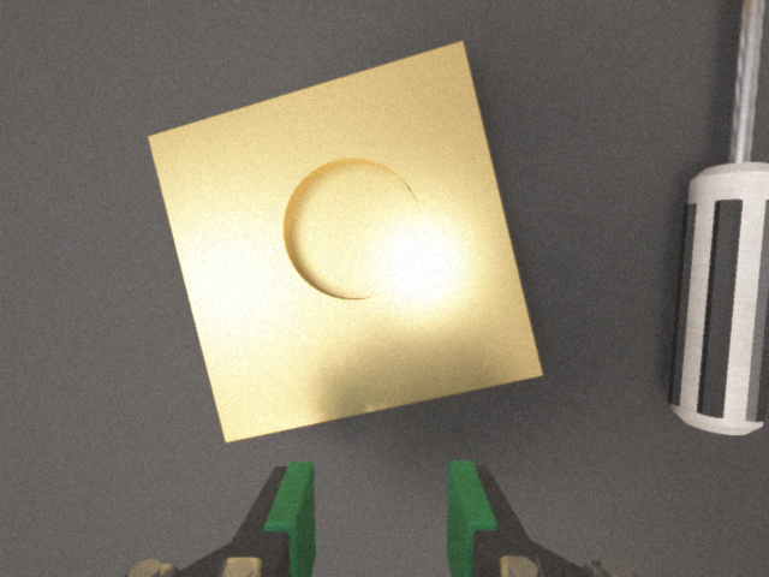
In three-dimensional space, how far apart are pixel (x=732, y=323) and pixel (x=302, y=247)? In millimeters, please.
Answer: 124 mm
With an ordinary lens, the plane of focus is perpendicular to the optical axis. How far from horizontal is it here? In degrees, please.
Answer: 7°
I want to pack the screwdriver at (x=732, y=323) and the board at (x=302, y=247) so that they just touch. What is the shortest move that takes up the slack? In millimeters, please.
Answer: 35 mm
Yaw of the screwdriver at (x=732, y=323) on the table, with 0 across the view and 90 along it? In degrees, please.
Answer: 87°
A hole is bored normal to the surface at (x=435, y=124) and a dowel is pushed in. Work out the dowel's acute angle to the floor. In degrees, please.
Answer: 90°
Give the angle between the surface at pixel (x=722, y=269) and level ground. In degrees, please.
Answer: 37°
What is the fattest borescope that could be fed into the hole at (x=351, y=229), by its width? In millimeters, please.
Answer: 44 mm
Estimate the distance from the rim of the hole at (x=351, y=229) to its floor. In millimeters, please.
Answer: 8 mm
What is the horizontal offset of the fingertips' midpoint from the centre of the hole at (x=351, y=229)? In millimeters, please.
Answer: 72 mm
